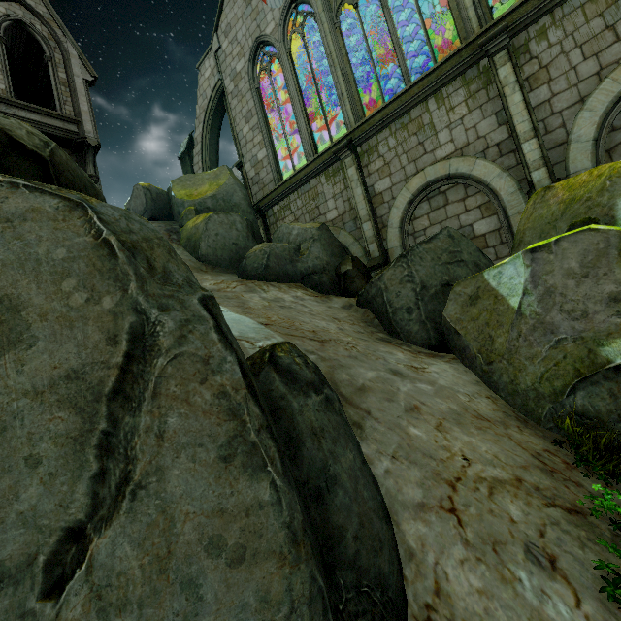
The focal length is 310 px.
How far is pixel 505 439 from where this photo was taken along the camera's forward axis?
3549mm

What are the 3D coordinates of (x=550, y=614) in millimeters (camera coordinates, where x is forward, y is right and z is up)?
(2105, 1628, -2063)

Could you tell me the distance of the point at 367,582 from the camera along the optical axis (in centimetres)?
180

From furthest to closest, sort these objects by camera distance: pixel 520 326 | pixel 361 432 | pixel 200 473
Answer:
pixel 520 326 > pixel 361 432 > pixel 200 473

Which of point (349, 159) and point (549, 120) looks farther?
point (349, 159)

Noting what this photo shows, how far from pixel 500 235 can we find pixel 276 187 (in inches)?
355

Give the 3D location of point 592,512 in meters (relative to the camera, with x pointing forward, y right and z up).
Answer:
(2.73, 2.48, -1.78)

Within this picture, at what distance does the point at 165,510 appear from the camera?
3.97ft

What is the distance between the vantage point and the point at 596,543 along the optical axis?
2.52 m

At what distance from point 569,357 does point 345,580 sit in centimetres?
395

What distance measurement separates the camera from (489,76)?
8516 millimetres

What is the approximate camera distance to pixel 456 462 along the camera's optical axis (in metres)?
3.12

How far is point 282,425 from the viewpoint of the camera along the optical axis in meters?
1.92

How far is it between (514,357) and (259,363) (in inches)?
156

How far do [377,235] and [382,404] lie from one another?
8.17 meters

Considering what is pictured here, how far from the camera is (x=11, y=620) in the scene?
1.03 m

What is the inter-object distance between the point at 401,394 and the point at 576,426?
2137 mm

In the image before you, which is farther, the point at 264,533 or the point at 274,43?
the point at 274,43

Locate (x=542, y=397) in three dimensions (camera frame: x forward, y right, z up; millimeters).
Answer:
(4008, 3000, -1121)

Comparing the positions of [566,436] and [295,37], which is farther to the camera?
[295,37]

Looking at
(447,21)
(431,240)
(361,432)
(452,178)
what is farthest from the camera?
(447,21)

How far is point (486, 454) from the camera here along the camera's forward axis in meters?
3.26

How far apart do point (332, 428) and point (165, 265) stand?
146 centimetres
